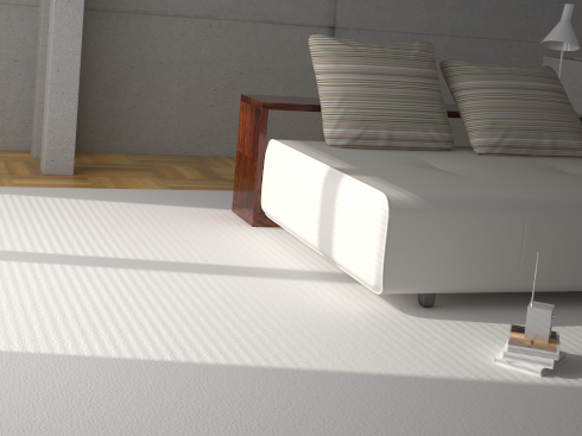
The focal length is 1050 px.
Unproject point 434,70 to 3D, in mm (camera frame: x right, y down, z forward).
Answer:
(833, -858, 6095)

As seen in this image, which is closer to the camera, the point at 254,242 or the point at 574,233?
the point at 574,233

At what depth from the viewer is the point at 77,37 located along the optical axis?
22.5 ft

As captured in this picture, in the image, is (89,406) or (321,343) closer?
(89,406)

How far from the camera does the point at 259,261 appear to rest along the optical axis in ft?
17.3

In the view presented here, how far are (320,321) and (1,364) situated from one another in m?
1.37

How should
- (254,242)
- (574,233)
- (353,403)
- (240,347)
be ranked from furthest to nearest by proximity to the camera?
(254,242), (574,233), (240,347), (353,403)

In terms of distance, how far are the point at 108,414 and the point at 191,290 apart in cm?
141

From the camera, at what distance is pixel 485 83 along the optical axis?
6144 millimetres

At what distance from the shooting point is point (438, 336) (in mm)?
4374

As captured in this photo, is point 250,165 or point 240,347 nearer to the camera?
point 240,347

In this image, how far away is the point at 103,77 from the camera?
792cm

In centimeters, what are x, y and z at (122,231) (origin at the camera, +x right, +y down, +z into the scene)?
(-90, 7, 564)

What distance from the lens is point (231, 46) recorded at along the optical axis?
323 inches

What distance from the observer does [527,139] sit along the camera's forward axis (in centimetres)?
601

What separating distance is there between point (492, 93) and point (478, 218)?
166 centimetres

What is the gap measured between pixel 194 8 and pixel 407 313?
413cm

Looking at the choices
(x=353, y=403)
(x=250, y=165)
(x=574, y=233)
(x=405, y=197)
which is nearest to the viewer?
(x=353, y=403)

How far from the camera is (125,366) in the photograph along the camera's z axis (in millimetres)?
3717

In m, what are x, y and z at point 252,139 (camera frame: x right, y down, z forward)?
(-0.22, -0.45, 6.03)

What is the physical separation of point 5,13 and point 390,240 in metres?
4.26

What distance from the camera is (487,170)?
5437mm

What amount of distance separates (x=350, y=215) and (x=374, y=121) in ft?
3.71
